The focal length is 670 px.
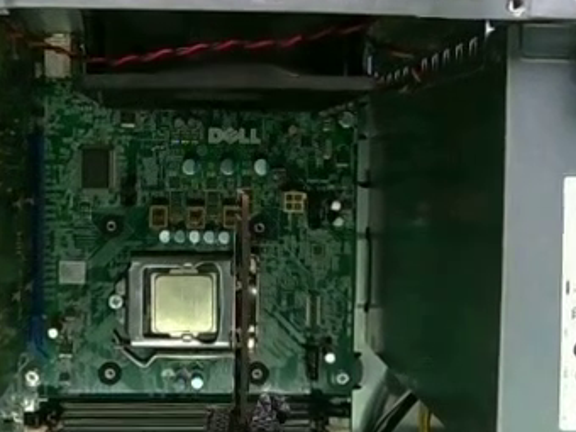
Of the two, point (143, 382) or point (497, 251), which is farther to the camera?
point (143, 382)

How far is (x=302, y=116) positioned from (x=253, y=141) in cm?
2.8

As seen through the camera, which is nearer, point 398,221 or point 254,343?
point 398,221

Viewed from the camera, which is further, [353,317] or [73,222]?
[353,317]

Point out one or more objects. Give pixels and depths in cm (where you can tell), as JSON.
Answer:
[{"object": "ram", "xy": [244, 266]}, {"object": "motherboard", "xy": [168, 185], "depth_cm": 33.5}]

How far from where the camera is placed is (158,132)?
13.11 inches

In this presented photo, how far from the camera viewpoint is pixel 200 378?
1.117 ft

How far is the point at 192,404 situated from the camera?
34.5 cm

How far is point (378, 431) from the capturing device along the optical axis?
0.360 metres

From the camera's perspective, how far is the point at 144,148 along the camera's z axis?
0.332 meters

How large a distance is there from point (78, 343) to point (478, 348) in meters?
0.198

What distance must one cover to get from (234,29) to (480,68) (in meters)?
0.085

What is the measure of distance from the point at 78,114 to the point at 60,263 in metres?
0.076

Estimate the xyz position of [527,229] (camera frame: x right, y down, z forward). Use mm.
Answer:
(71, 4, 214)

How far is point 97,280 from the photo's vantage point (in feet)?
1.095

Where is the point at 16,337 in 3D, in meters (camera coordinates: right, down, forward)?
(-0.120, 0.054, 0.287)

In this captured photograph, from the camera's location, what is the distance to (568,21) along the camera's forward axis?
0.647 ft

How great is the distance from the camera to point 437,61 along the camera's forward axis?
0.262 m
